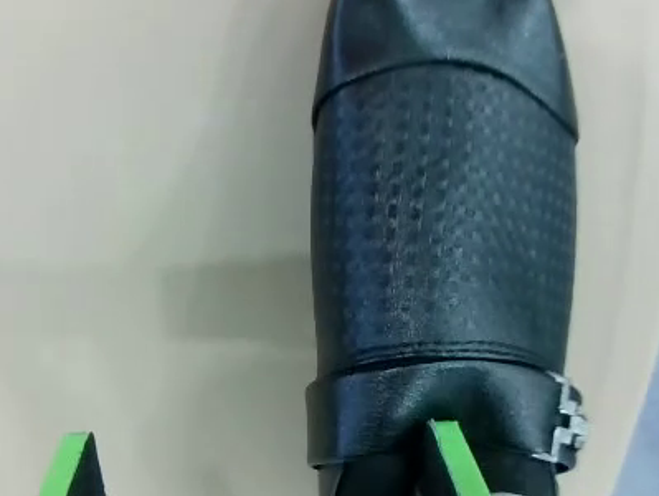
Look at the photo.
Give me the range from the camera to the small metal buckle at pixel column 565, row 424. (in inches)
Roughly 5.9 inches
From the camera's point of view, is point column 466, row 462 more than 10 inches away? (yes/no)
No
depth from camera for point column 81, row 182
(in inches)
Roughly 7.8 inches
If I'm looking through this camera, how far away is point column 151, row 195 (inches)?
Roughly 8.0 inches
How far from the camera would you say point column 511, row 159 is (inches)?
Roughly 6.2 inches
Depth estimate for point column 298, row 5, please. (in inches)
Roughly 7.3 inches
